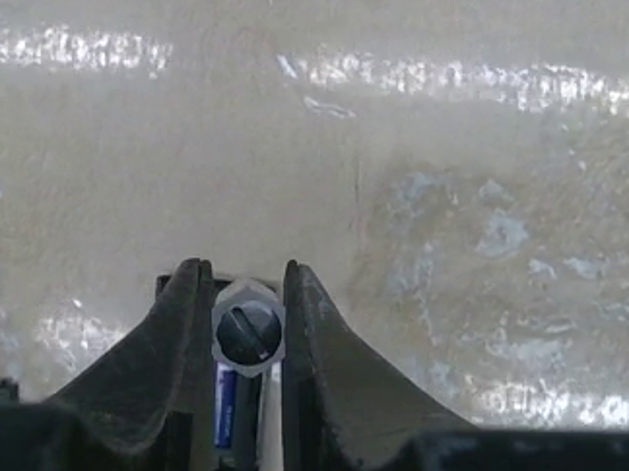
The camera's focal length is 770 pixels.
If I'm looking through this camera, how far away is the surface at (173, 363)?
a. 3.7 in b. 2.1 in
a.

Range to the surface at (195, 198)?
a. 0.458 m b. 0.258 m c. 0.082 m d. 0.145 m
b.

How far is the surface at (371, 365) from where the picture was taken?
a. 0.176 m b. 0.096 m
b.

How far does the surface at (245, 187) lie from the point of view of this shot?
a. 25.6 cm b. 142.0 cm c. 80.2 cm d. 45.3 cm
a.

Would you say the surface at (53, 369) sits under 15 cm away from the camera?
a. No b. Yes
a.

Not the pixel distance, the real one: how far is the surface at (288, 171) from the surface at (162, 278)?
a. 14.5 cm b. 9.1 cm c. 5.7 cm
c.

